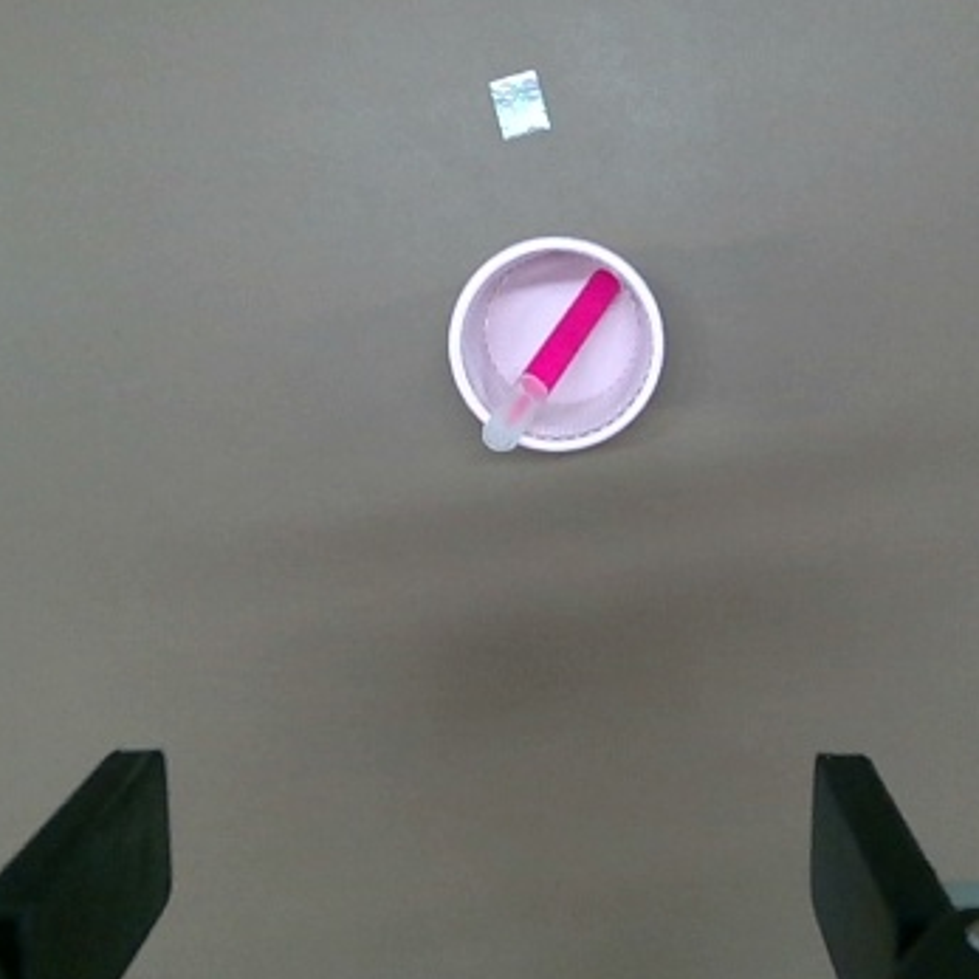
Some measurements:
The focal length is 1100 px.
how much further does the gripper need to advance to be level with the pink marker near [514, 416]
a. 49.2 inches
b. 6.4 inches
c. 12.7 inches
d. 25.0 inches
c
